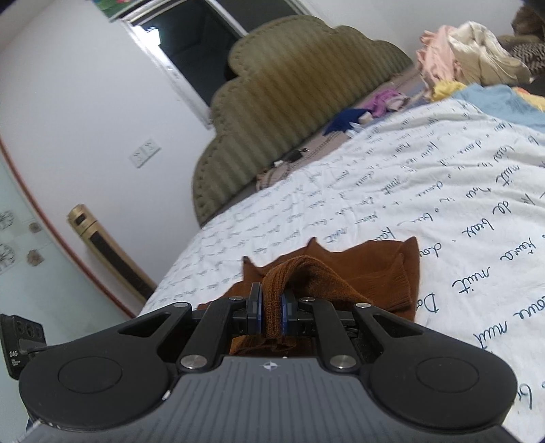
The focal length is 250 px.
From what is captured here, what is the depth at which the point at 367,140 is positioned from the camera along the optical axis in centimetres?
62.5

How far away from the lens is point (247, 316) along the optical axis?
0.305 feet

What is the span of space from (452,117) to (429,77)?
420 millimetres

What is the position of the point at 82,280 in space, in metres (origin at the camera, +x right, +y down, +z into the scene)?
(-1.114, 0.307, 1.195)

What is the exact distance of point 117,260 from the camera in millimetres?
1118

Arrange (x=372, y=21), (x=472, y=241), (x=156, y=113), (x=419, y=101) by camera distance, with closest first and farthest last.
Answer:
(x=472, y=241) → (x=419, y=101) → (x=156, y=113) → (x=372, y=21)

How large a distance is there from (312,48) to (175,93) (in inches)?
36.86

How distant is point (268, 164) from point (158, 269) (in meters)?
0.901

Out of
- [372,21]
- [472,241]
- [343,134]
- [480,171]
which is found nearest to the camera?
[472,241]

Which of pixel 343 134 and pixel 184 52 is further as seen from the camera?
pixel 184 52

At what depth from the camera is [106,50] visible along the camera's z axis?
1048 mm

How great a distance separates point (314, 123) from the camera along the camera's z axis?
1474 millimetres

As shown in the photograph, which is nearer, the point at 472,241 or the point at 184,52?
the point at 472,241

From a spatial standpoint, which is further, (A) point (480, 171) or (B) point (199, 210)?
(B) point (199, 210)

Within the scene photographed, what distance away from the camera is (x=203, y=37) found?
1303mm

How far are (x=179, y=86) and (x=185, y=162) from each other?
0.477m

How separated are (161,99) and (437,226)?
4.877 ft

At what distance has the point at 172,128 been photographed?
1299 millimetres

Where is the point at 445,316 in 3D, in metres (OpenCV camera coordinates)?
(0.167, 0.084, 0.189)

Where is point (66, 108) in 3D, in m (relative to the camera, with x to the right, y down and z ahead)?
(-1.243, -0.732, 1.049)

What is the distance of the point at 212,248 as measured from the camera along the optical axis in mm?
733

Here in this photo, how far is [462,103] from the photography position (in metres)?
0.405

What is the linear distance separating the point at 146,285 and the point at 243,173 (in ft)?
2.646
